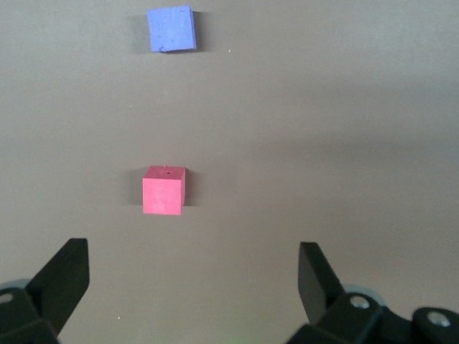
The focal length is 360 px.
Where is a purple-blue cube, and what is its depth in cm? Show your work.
Position in the image: (171, 22)
Edges: (149, 31), (194, 26)
Apparent span = √((194 − 149)² + (31 − 26)²) = 45 px
Actual span ≈ 6.4 cm
Distance = focal length × actual span / apparent span = 360 × 6.4 / 45 = 51.2 cm
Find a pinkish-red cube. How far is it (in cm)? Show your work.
Position in the image: (163, 182)
Edges: (162, 213), (164, 166)
Apparent span = √((164 − 162)² + (213 − 166)²) = 47 px
Actual span ≈ 7.7 cm
Distance = focal length × actual span / apparent span = 360 × 7.7 / 47 = 59.0 cm
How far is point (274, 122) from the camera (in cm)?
58.8
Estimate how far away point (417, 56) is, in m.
0.563
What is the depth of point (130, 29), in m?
0.563
